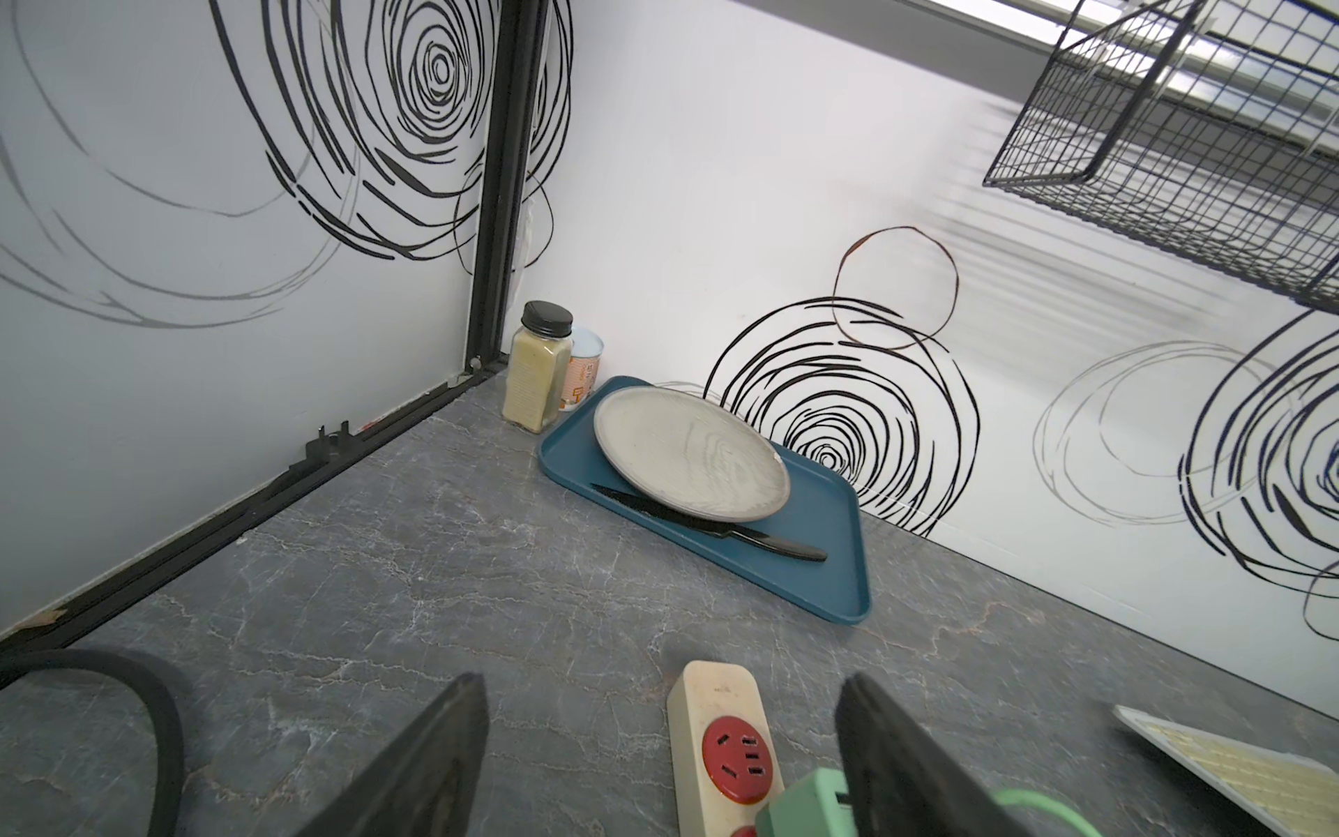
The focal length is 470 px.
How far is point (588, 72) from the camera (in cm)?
47.1
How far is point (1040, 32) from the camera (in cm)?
34.7
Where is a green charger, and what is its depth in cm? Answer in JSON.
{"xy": [811, 809], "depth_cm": 17.9}
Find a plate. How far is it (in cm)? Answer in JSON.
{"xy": [681, 448], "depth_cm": 47.7}
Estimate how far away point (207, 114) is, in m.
0.25
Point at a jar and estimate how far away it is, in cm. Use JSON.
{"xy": [541, 341], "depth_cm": 39.9}
